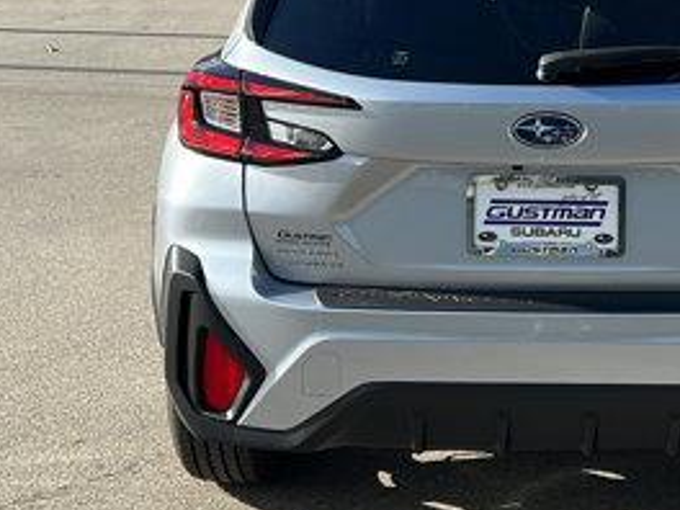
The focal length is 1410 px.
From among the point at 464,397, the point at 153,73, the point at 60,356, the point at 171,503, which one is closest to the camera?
the point at 464,397

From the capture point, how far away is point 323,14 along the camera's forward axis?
335 cm

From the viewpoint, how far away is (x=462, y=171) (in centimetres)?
310

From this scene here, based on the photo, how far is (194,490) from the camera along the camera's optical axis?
4.00 meters

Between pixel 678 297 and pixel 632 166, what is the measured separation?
31cm

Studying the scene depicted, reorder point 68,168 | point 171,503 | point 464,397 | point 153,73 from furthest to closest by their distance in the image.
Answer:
point 153,73
point 68,168
point 171,503
point 464,397

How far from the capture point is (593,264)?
3101 mm

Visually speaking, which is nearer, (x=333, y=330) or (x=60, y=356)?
(x=333, y=330)

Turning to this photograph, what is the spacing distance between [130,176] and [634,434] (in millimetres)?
4705

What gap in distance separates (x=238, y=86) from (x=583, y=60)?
2.61ft

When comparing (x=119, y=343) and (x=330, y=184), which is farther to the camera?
(x=119, y=343)

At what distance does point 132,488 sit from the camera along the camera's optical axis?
4.02m

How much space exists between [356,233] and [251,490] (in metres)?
1.07

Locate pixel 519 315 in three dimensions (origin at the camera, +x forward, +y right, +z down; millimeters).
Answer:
(3071, 389, 133)

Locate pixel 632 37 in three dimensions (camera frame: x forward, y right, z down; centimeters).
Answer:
(320, 67, -50)

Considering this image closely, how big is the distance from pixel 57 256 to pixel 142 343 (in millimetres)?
1191

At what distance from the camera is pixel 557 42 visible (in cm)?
320

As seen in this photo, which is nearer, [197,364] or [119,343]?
[197,364]

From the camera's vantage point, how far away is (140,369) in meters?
4.86

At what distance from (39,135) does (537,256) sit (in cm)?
581

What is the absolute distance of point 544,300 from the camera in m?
3.10

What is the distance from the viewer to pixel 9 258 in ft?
20.1

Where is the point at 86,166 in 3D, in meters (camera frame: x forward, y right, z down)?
(7.67, -1.33, -0.47)
